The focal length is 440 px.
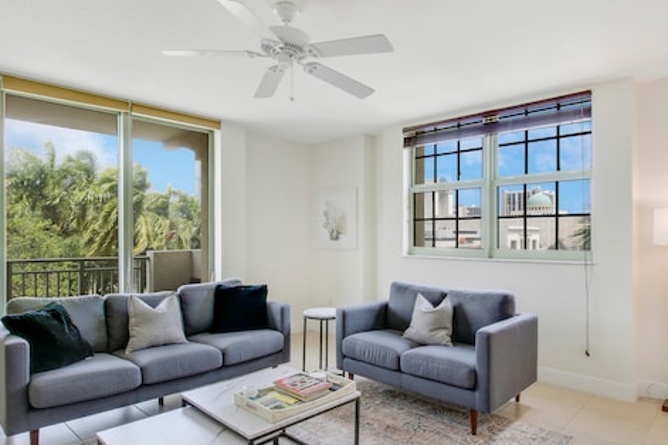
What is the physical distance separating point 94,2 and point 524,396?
3911 mm

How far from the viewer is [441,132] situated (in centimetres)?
453

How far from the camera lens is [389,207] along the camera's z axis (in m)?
4.96

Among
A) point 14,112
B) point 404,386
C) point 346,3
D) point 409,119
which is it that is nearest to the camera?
point 346,3

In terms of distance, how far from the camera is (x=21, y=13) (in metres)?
2.62

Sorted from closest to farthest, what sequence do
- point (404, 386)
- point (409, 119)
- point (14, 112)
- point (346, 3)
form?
point (346, 3) < point (404, 386) < point (14, 112) < point (409, 119)

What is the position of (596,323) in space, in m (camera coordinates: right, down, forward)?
(2.16, 0.83, 3.42)

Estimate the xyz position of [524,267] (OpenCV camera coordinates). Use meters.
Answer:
(1.73, 0.41, 3.85)

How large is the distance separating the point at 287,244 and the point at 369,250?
3.64ft

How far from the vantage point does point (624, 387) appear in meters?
3.23

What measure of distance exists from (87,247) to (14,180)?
0.76 m

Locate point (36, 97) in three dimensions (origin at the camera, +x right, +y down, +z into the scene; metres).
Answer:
(-2.47, -1.04, 3.85)

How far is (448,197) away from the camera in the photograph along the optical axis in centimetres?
460

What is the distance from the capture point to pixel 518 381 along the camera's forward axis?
9.68ft

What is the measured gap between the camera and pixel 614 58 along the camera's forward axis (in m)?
3.02

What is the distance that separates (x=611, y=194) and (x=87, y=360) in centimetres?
404

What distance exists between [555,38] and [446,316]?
204 cm

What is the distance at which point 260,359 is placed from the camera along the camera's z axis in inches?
141

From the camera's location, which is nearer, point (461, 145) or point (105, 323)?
point (105, 323)

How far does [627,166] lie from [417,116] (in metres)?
2.02

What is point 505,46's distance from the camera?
2868mm

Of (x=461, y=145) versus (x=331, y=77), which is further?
(x=461, y=145)

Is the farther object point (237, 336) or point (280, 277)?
point (280, 277)
